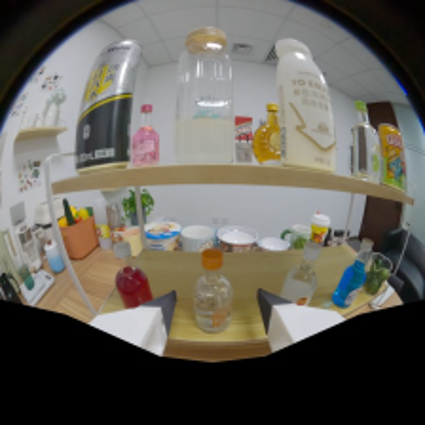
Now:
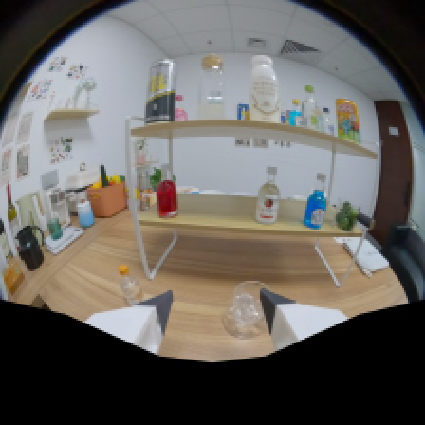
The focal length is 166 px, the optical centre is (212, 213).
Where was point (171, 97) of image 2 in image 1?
[123, 107]
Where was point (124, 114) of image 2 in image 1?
hidden
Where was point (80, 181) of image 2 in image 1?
[47, 215]
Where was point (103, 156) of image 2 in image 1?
hidden
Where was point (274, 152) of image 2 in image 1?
hidden
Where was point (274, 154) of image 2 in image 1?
hidden
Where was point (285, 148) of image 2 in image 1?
hidden
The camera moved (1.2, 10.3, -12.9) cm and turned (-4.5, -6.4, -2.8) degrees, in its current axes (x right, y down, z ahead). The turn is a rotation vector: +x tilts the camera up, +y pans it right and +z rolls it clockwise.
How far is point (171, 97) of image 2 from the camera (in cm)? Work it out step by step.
In image 1: (123, 107)
Lens distortion: too large to triangulate
Depth ≈ 22.9 cm
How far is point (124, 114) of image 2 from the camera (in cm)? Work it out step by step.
In image 1: hidden, so can't triangulate
Depth ≈ 109.8 cm
